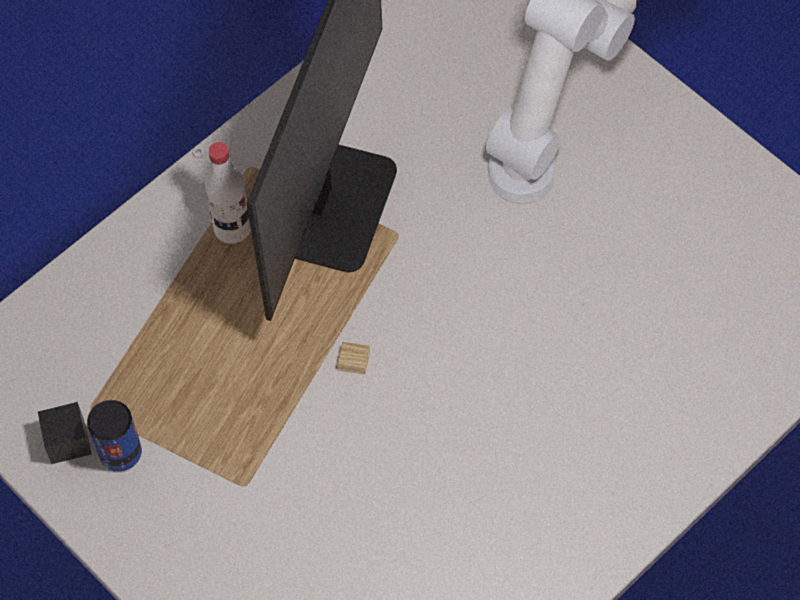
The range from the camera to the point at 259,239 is 10ft.
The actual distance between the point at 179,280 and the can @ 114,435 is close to 1ft.
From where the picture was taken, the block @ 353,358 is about 11ft away.
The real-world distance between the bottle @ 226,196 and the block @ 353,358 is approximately 1ft.
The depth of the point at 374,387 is 11ft.
